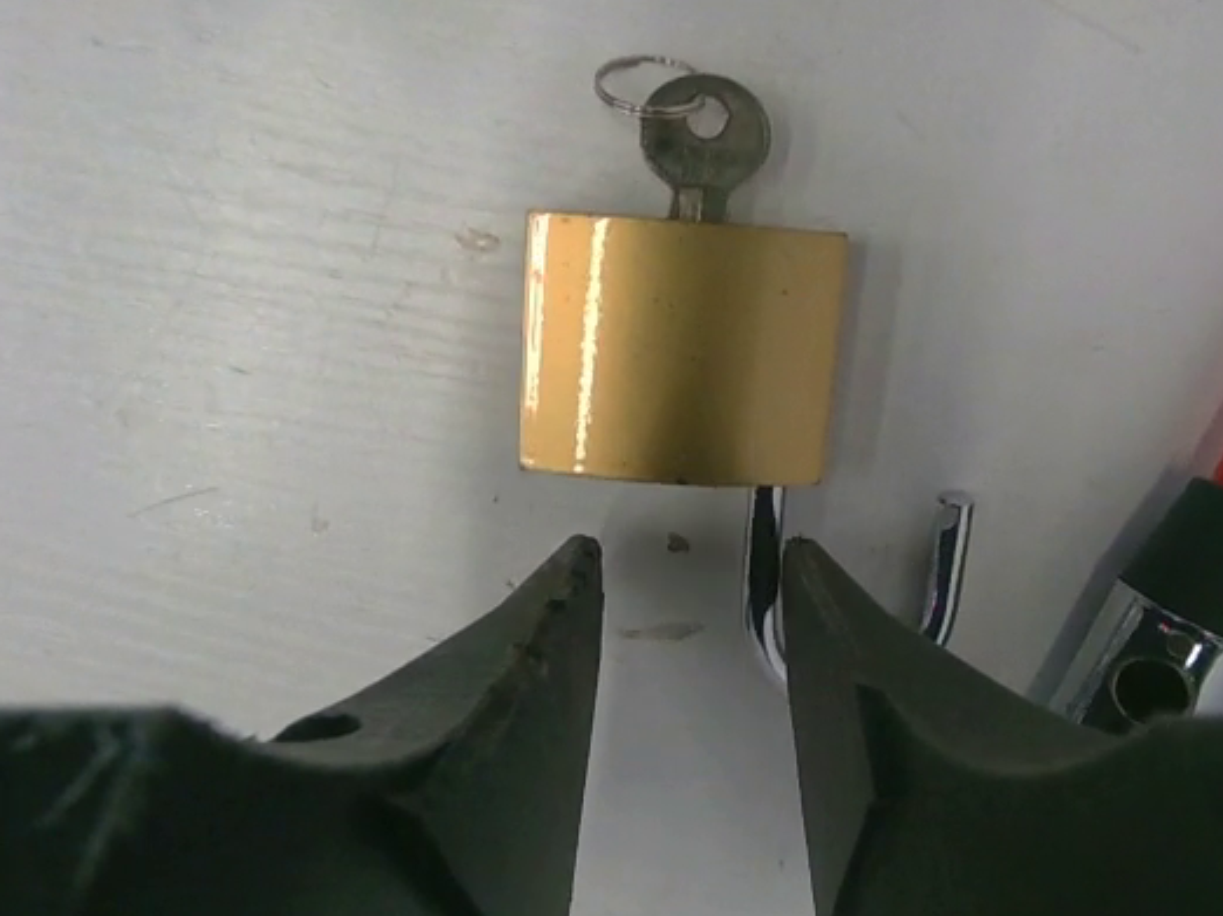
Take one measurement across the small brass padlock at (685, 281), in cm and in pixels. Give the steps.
Actual size ≈ 6.3 cm
Edge pixels: (672, 481), (699, 76)
Size in pixels = √((699 − 672)² + (481 − 76)²) = 406 px
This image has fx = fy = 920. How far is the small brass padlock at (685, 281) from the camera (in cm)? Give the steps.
Distance from the camera = focal length × actual size ÷ size in pixels = 920 × 6.3 ÷ 406 = 14.3 cm
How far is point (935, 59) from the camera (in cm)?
14.4
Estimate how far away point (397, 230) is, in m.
0.15
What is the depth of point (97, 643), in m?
0.16
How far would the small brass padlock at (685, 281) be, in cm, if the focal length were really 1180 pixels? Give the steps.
Distance from the camera = focal length × actual size ÷ size in pixels = 1180 × 6.3 ÷ 406 = 18.3 cm
